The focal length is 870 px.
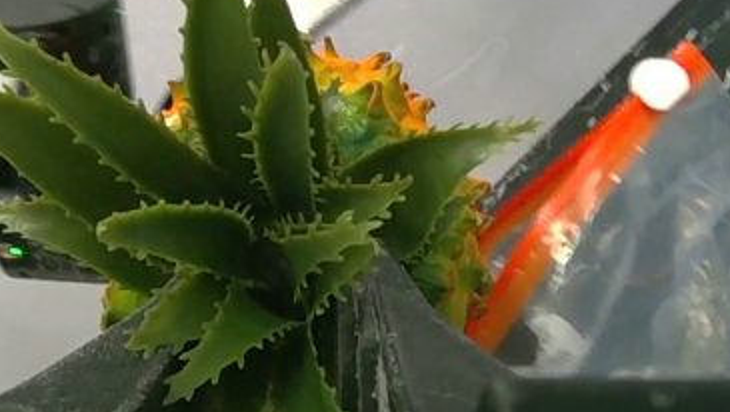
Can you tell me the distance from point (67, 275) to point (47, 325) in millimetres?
457

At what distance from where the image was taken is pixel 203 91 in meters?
0.13

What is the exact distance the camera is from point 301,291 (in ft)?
0.42

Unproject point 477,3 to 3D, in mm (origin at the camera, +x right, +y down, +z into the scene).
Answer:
(97, -177, 748)

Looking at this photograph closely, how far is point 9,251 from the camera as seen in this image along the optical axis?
0.32m

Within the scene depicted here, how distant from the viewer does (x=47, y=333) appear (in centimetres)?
74.8

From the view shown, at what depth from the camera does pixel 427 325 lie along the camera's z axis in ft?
0.34

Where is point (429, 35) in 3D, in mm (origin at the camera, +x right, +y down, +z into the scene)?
(55, -148, 745)

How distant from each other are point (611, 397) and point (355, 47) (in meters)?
0.71

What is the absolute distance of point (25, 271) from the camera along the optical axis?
328 mm

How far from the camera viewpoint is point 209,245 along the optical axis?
12.3 centimetres

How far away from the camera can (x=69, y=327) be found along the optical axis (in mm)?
752

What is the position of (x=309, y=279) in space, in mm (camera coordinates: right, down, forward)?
(-8, 11, 129)

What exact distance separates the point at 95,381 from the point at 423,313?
0.132 feet

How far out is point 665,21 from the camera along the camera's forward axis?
76.8 centimetres

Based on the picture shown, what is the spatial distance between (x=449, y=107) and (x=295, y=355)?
2.188 feet
